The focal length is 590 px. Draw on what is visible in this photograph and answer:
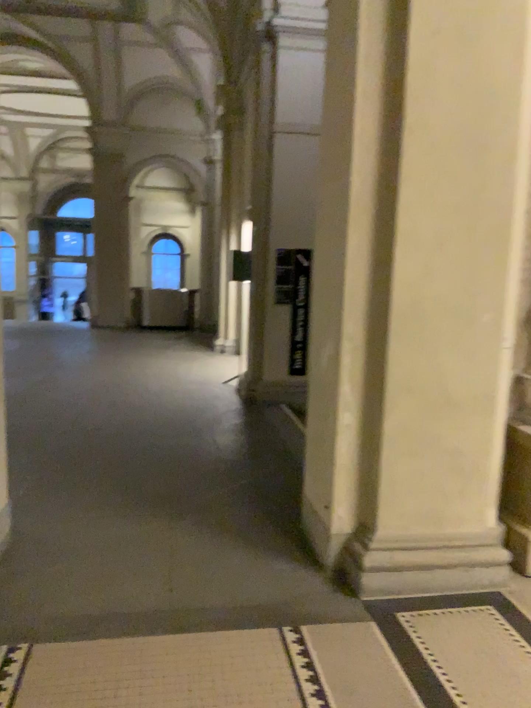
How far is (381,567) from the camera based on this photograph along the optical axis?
2879 millimetres

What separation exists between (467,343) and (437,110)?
3.59 ft

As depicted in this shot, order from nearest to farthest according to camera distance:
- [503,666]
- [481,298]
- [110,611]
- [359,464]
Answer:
[503,666] < [110,611] < [481,298] < [359,464]

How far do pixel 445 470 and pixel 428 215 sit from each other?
49.3 inches

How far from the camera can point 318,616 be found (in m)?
2.66

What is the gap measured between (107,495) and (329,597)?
5.89ft

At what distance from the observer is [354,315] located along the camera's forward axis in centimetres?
296

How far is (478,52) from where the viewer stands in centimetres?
269

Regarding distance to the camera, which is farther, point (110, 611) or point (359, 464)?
point (359, 464)

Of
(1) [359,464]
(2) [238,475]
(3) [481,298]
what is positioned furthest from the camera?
(2) [238,475]

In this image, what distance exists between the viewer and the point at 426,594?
113 inches

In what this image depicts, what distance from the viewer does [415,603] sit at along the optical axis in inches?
111

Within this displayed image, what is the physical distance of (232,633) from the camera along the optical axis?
2504 millimetres

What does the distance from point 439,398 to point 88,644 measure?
1.91 m

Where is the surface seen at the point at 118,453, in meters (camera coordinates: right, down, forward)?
(-1.19, 0.88, 4.83)

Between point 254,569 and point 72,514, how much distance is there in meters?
1.28

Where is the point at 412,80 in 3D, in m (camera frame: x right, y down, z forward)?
(0.67, -1.20, 2.66)

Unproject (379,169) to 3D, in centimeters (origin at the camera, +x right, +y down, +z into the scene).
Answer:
(55, -86, 285)

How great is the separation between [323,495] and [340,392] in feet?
2.02

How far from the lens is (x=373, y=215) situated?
287cm

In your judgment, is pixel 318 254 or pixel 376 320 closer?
pixel 376 320

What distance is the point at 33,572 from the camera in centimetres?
294

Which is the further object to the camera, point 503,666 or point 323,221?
point 323,221
